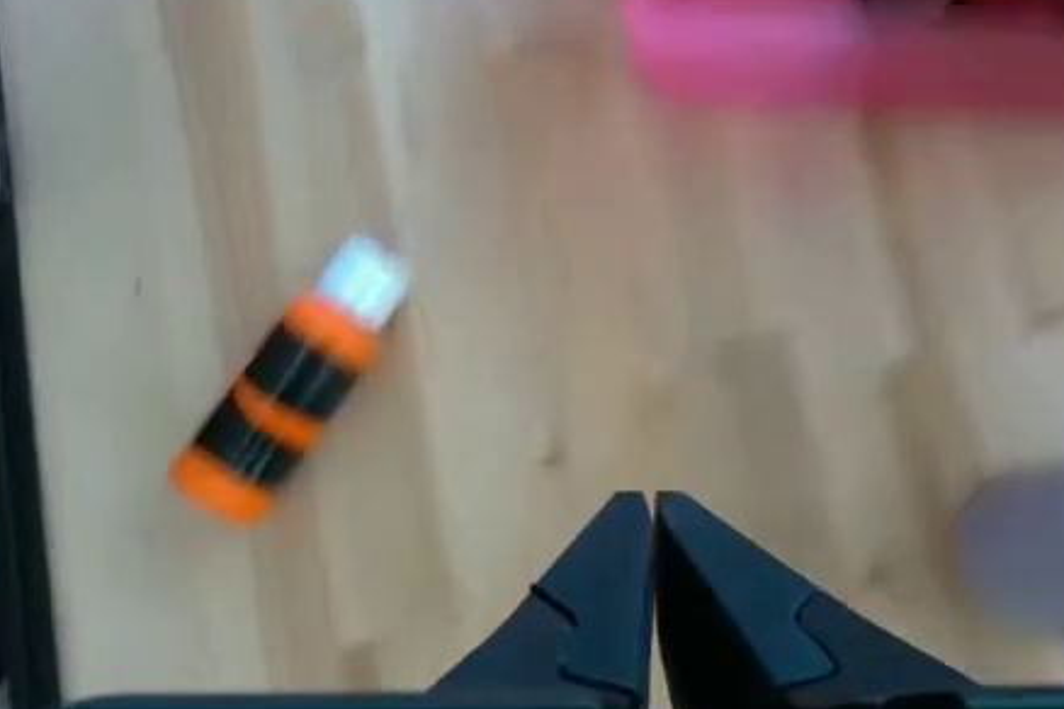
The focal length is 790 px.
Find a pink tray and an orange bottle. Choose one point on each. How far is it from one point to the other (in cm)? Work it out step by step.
Pink tray: at (749, 35), depth: about 24.1 cm
Orange bottle: at (263, 428), depth: about 25.2 cm
Offset in the image plane: about 19.5 cm
Depth offset = 25.2 - 24.1 = 1.1 cm
Straight-line distance = sqrt(offset in the image plane^2 + depth offset^2) = sqrt(19.5^2 + 1.1^2) = 19.5 cm
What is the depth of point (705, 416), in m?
0.284
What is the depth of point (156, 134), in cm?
30.1
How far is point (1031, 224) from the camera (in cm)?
29.2
